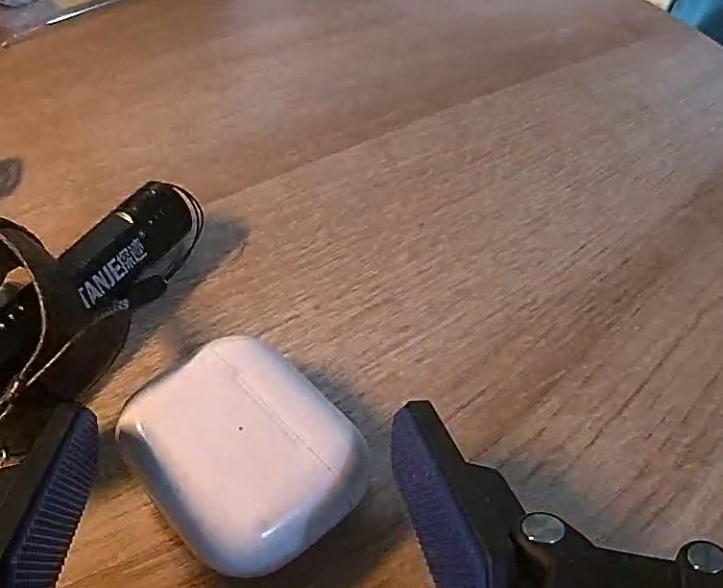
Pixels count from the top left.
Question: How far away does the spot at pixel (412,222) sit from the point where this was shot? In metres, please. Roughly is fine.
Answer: Around 0.20 m

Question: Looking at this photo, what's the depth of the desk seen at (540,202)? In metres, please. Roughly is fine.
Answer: Around 0.21 m

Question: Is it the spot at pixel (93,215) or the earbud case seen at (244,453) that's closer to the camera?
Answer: The earbud case seen at (244,453)

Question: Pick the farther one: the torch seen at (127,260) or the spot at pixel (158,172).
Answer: The spot at pixel (158,172)

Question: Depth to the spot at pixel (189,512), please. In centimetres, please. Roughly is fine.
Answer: Around 11 cm

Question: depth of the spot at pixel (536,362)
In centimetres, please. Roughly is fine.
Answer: Around 17 cm

